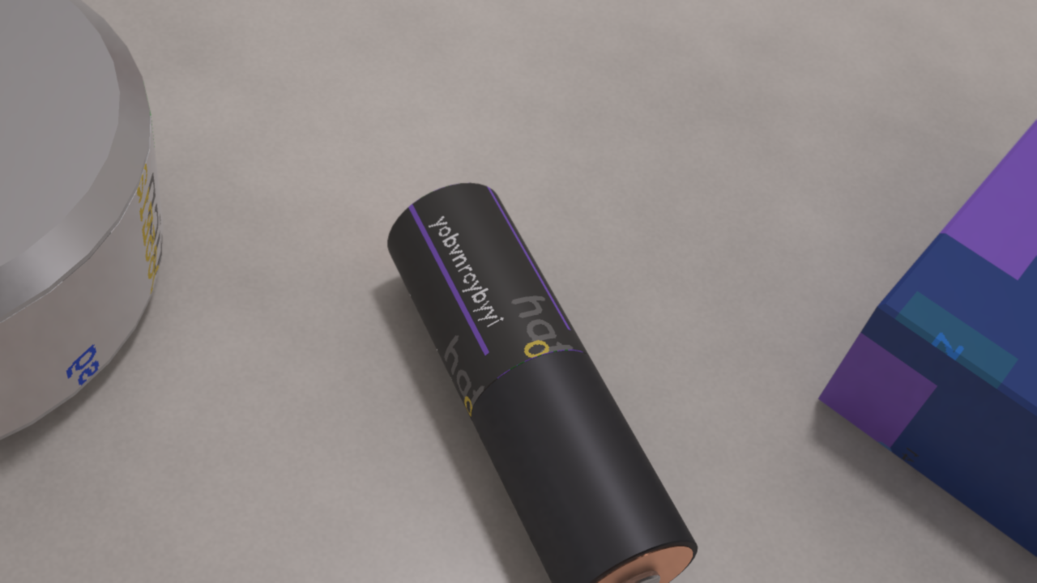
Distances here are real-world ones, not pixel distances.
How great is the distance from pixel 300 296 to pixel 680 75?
0.099 m

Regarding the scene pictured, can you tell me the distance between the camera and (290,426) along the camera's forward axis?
19.3 cm

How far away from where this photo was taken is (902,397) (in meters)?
0.198

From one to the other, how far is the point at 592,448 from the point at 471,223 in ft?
0.144

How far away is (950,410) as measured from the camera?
0.634 feet

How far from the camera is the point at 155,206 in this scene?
19.4 centimetres

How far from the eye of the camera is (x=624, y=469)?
6.85 inches

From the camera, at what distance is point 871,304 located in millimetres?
228

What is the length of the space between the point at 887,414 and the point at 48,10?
14.9 cm

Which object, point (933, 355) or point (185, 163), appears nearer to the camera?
point (933, 355)

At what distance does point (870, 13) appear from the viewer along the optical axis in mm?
283

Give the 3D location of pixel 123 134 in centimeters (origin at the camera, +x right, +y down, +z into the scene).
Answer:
(-5.8, -2.3, 18.0)

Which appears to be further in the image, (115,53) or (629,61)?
(629,61)

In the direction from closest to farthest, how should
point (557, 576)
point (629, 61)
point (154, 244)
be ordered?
point (557, 576) < point (154, 244) < point (629, 61)

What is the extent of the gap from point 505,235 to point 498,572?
0.174 ft

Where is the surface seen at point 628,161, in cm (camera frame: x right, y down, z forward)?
(2.2, -2.6, 24.1)

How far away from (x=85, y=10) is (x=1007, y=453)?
0.526 ft

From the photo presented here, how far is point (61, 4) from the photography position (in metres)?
0.193

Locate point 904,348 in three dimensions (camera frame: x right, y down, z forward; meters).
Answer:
(0.060, 0.009, 0.192)

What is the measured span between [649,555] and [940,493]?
64 millimetres

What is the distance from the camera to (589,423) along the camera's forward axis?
0.177m

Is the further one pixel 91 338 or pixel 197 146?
pixel 197 146

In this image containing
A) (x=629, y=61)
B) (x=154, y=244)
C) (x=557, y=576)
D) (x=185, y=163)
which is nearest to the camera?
(x=557, y=576)
